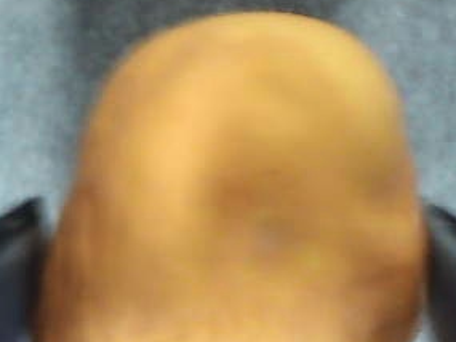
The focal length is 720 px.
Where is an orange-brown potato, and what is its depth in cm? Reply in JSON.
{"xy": [237, 253], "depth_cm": 9.0}
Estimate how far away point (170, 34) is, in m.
0.114
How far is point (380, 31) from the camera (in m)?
0.150
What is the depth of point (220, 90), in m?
0.099
